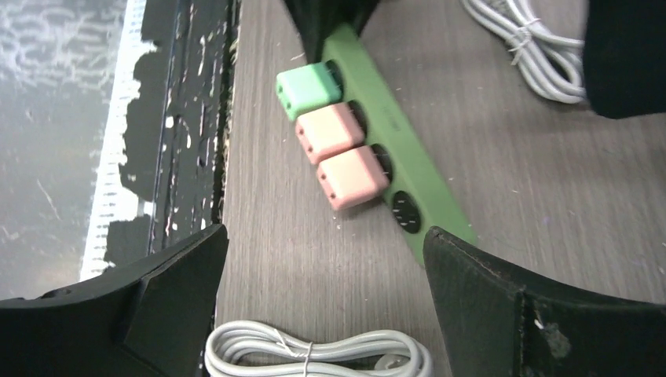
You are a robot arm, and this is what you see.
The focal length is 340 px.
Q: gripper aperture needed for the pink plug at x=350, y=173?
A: 2.0in
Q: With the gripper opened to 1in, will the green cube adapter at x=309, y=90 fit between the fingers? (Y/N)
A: N
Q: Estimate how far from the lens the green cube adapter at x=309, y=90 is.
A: 11.4in
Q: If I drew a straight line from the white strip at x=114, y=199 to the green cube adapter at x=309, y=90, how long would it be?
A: 8.8in
